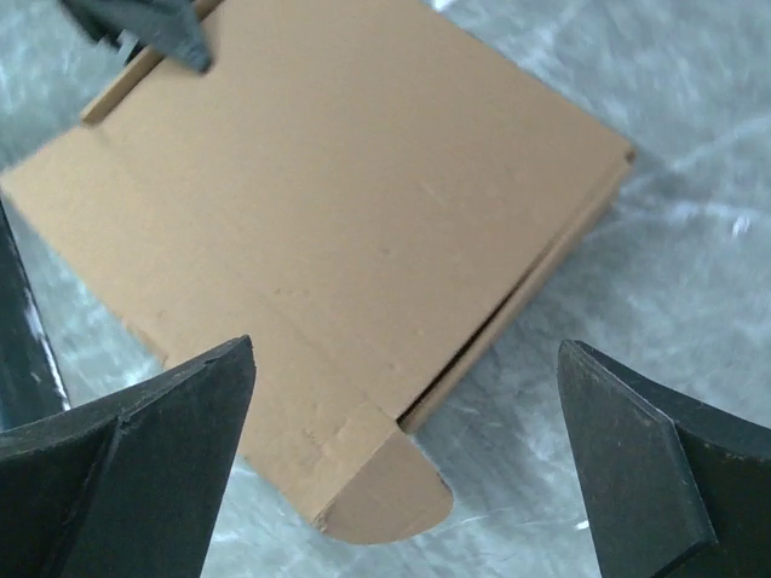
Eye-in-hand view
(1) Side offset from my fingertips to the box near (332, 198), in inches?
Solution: Left: 1.8 in
